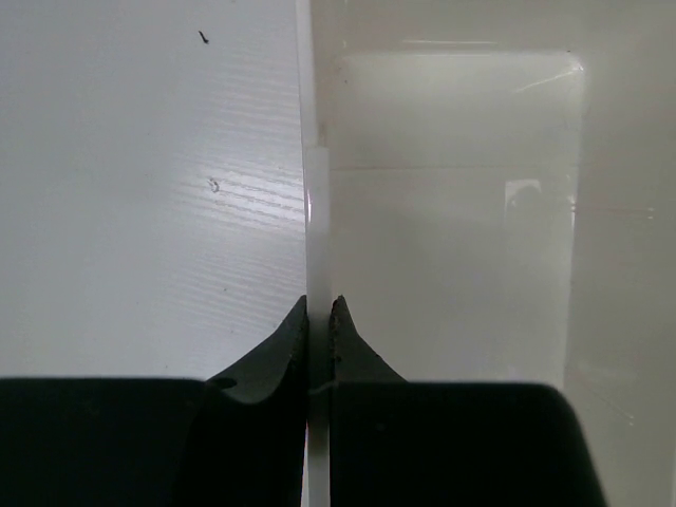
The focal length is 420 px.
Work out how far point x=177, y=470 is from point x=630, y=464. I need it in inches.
9.2 in

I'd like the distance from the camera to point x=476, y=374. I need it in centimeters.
22.4 cm

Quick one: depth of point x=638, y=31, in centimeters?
18.0 cm

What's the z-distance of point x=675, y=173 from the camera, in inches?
6.7 in

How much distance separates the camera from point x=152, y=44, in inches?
8.4 in

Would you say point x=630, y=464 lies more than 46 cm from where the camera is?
no

